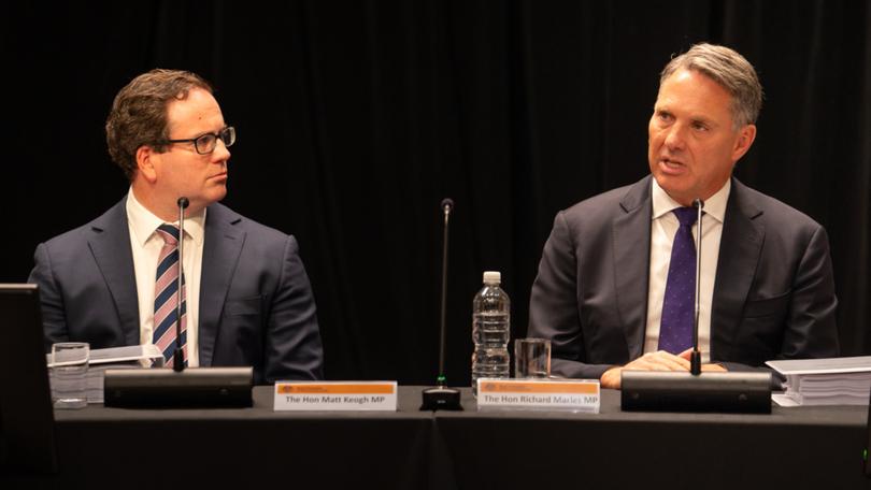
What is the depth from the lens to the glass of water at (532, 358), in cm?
503.5
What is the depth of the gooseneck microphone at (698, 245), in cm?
455.9
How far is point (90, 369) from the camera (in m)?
5.027
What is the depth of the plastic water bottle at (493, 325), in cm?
602.3
